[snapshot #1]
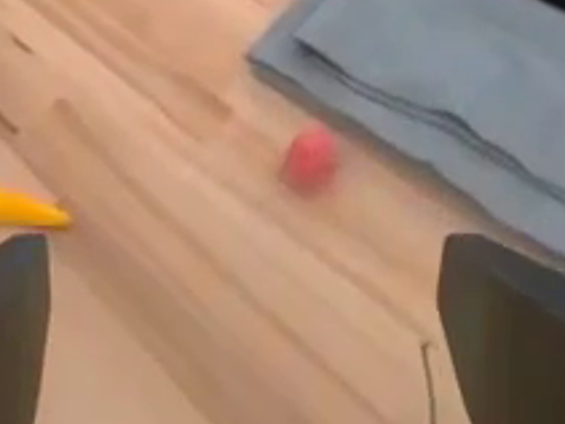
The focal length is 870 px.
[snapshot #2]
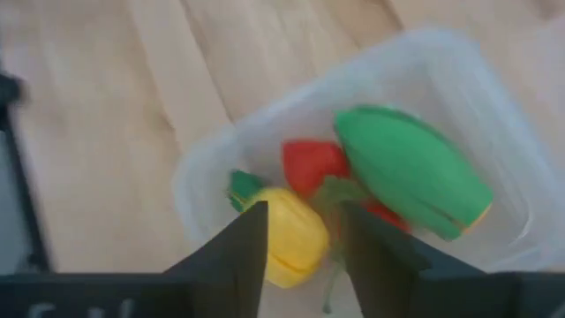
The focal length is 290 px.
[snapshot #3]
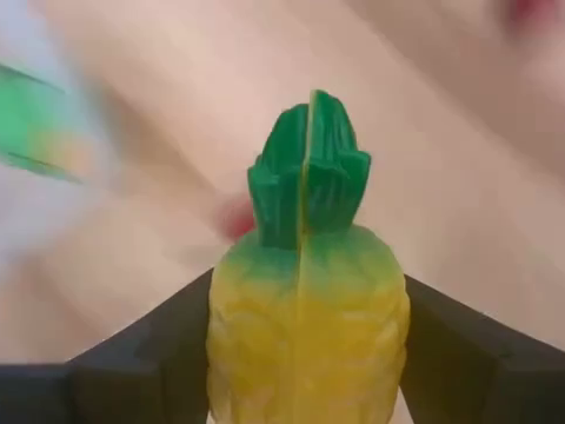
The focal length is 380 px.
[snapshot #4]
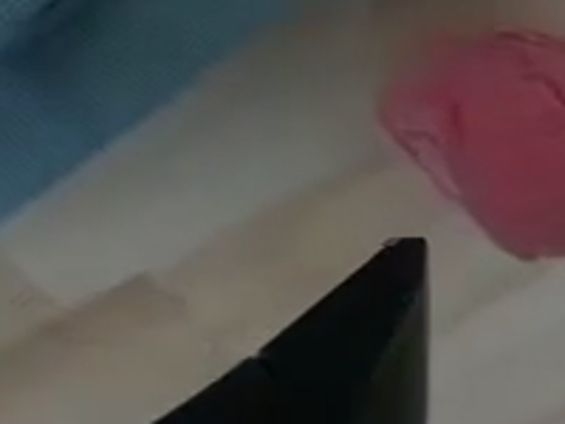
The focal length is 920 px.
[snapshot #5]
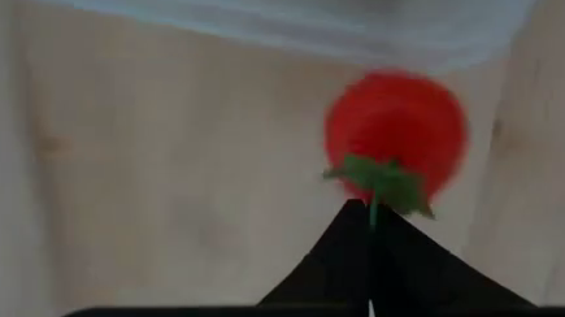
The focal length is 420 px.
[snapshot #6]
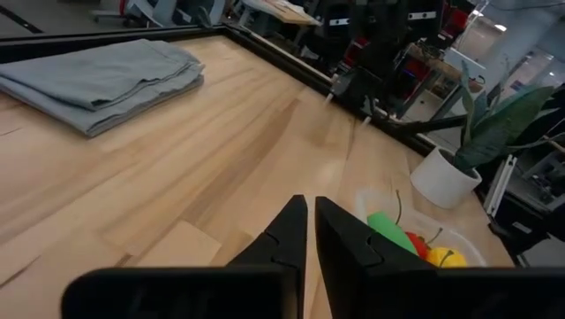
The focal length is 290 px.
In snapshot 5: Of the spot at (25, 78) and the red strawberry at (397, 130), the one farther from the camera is the spot at (25, 78).
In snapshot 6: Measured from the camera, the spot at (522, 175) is 479.0cm away.
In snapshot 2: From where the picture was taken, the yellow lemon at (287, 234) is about 15.2cm away.
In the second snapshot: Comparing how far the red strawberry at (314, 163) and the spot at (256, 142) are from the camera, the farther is the spot at (256, 142).
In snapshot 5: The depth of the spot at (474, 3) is 15.2cm.
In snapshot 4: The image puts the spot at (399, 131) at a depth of 11.3cm.
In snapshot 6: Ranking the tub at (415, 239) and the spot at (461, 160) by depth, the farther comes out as the spot at (461, 160).
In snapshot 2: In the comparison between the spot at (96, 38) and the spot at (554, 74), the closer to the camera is the spot at (554, 74).
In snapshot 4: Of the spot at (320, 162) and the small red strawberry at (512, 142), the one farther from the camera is the spot at (320, 162).
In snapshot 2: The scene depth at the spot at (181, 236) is 21.8cm.
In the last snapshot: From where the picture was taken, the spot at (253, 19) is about 176.7cm away.
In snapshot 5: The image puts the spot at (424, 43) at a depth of 15.8cm.
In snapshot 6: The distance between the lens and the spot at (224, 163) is 33.7cm.
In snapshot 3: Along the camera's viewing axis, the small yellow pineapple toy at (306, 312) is 7.0cm out.
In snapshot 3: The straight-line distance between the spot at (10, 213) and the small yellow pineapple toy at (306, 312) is 26.1cm.
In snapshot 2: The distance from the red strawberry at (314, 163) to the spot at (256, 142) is 6.3cm.
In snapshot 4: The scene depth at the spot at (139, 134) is 11.7cm.
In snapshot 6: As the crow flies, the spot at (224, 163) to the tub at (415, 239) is 23.8cm.
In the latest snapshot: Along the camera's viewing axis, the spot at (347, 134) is 59.1cm out.
